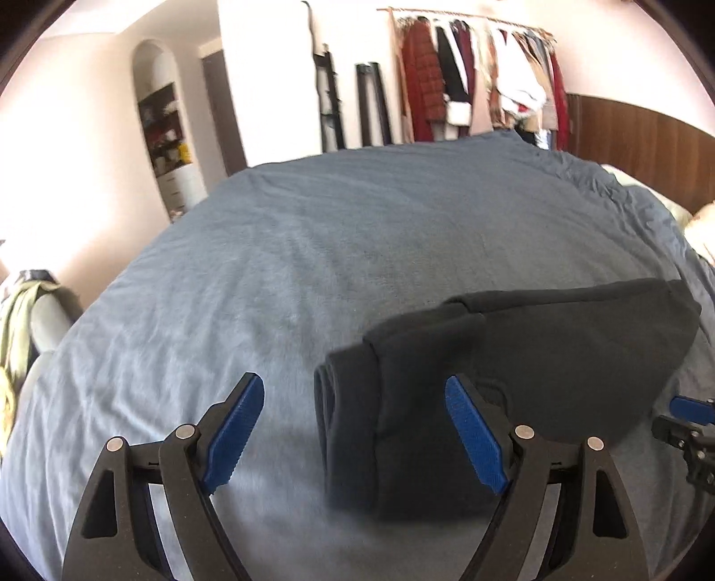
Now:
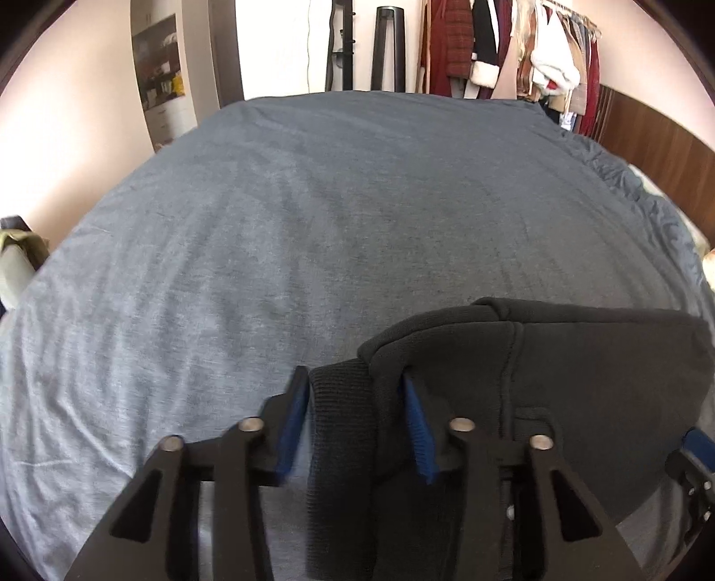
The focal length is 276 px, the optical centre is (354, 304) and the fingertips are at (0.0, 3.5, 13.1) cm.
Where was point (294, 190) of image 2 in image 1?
[300, 245]
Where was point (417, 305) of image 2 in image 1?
[389, 311]
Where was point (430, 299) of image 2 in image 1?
[399, 306]
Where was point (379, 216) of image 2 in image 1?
[363, 256]
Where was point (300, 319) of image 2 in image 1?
[308, 327]
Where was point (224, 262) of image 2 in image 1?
[252, 299]
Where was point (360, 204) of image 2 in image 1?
[350, 250]
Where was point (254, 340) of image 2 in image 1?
[276, 343]
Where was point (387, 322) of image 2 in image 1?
[367, 324]
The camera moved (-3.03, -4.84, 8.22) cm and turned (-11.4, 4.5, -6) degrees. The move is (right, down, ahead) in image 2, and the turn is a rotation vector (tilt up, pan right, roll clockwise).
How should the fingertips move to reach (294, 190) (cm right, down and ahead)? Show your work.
In image 1: (300, 245)
Lens distortion: too large to triangulate
Estimated depth ≈ 31.9 cm
Right of the camera ≈ -7.5 cm
Down from the camera ≈ -14.3 cm
From the fingertips = (right, down, depth) - fingertips = (-7.5, -14.3, 31.9) - (0.0, 3.5, 13.1) = (-7.5, -17.8, 18.8) cm
Between the fingers? no
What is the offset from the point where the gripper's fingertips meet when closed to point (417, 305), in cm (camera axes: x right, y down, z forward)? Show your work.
In image 1: (389, 311)
Lens distortion: small
With the camera's turn undone = (389, 311) rotated by (11.4, -4.5, 6) degrees = (369, 258)
Parallax in x = 369 - 417 = -48 px
Pixels from centre = 369 - 354 = 15 px
Depth = (focal length · move right - pixels from centre · move ahead) / parallax = (276 · (-3.03) - 15 · 8.22) / (-48) = (-836.28 - 123.3) / (-48) = -959.58 / (-48) = 20.0 cm
Right of the camera = (x - centre x) · depth / focal length = (417 - 354) · 20.0 / 276 = 4.6 cm
Down from the camera = (y - centre y) · depth / focal length = (305 - 304) · 20.0 / 276 = 0.1 cm
From the fingertips = (right, down, depth) - fingertips = (4.6, 0.1, 20.0) - (0.0, 3.5, 13.1) = (4.6, -3.4, 6.9) cm
Between the fingers? no
